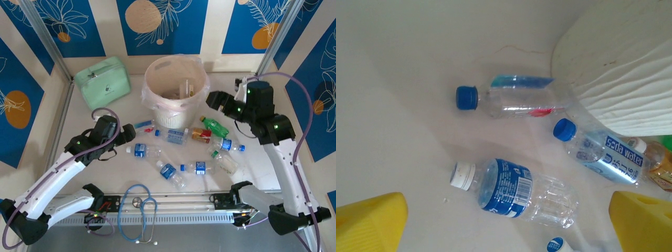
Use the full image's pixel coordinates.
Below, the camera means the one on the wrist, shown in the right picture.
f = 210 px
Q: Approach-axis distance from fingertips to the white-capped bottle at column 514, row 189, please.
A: 4.2 inches
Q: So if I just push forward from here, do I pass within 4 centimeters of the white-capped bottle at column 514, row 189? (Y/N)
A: N
